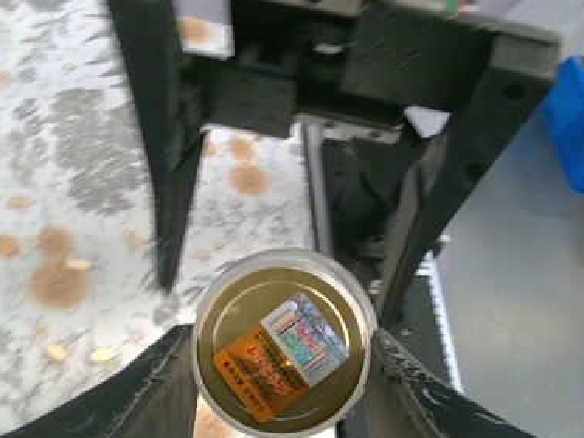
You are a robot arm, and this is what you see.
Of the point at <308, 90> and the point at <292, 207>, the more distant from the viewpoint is the point at <292, 207>.
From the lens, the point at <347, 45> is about 22 centimeters away.
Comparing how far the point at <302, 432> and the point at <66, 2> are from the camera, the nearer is the point at <302, 432>.
